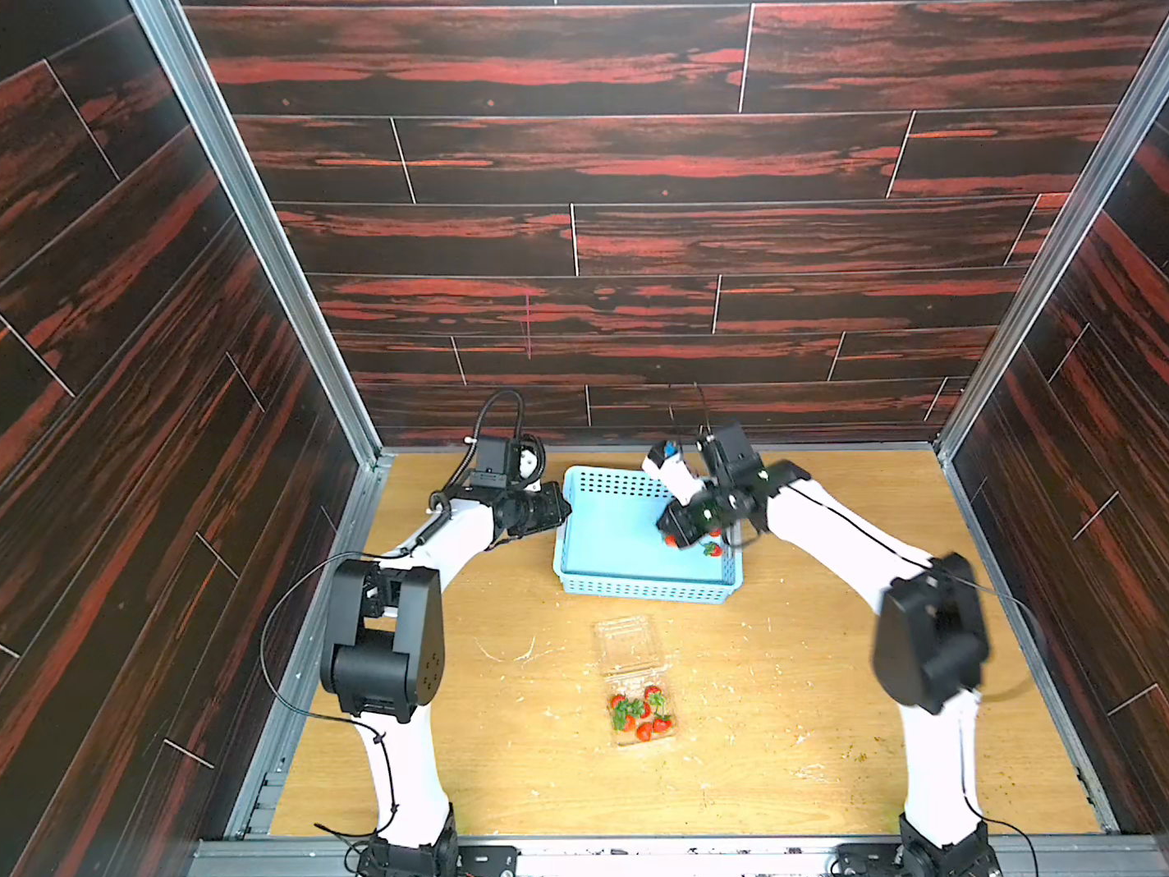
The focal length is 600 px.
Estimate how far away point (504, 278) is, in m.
0.958
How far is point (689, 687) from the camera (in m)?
0.915
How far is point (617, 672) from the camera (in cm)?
91.7
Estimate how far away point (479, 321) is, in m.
1.012
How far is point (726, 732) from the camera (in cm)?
86.8
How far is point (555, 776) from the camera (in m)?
0.841
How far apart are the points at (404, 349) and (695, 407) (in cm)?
54.5
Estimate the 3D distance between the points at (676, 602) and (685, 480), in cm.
24.4
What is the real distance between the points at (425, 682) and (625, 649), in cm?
44.7
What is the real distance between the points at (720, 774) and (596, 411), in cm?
68.4
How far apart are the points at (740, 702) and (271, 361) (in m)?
0.893
